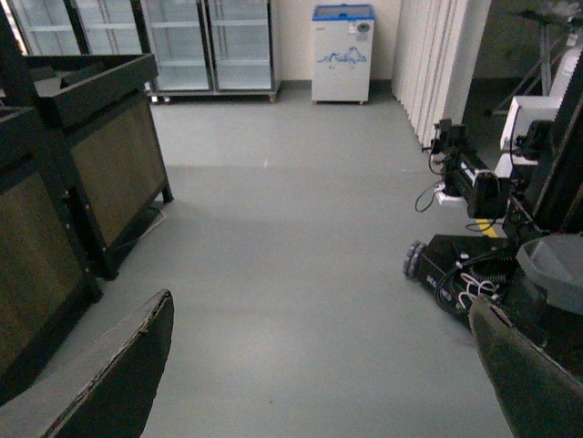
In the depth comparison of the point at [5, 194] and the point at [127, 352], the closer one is the point at [127, 352].
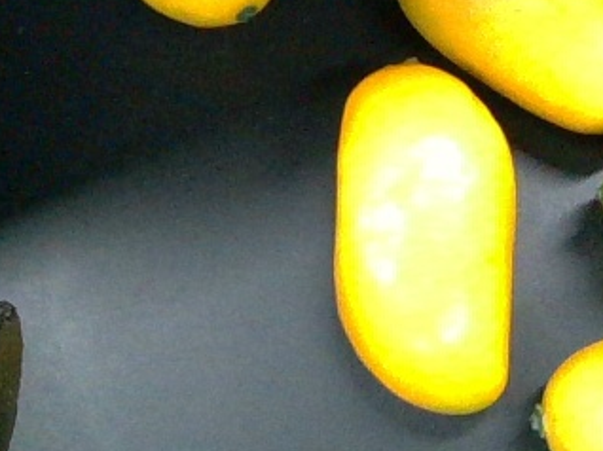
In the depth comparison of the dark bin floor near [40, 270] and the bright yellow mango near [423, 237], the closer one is the bright yellow mango.
